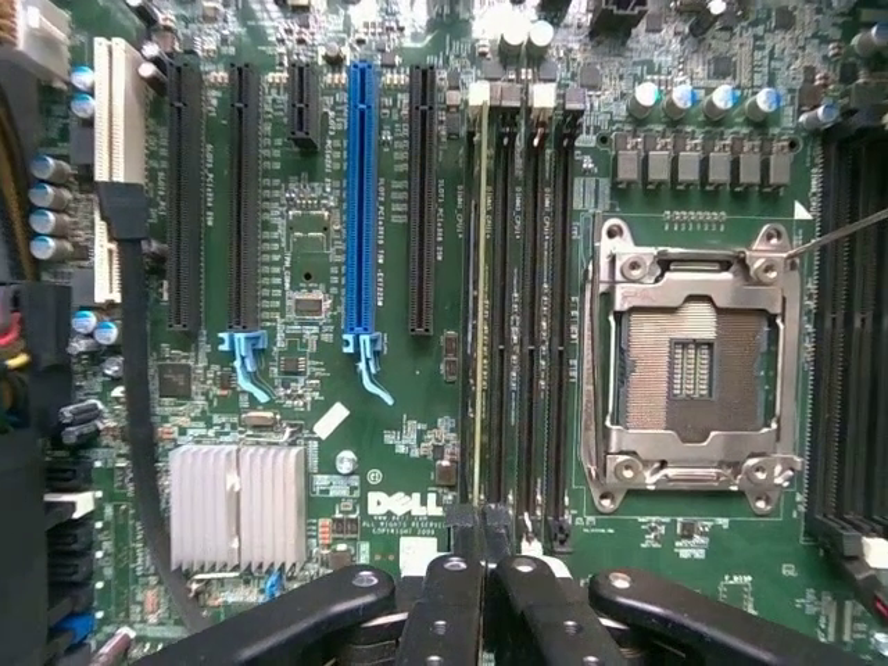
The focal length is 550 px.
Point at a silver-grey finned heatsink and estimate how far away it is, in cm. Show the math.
Position in the image: (236, 507)
Endpoints: (171, 507), (304, 507)
Size in pixels = 304 - 171 = 133 px
Physical size ≈ 4.5 cm
Depth = focal length · physical size / size in pixels = 550 · 4.5 / 133 = 18.6 cm
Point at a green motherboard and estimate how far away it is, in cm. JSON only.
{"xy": [319, 208], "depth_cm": 19.2}
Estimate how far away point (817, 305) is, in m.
0.192
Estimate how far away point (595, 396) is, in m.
0.185
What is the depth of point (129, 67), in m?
0.179
